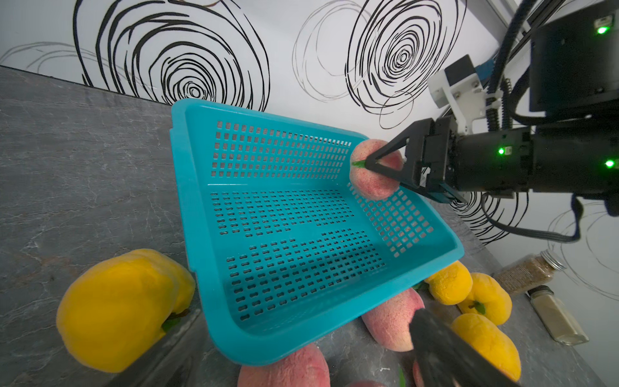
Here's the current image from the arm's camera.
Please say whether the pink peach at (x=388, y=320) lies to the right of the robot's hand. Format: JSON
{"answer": true}
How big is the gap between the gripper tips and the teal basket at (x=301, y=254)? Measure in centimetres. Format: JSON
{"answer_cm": 21.5}
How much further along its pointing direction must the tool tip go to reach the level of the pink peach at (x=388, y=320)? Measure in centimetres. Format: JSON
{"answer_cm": 9.4}
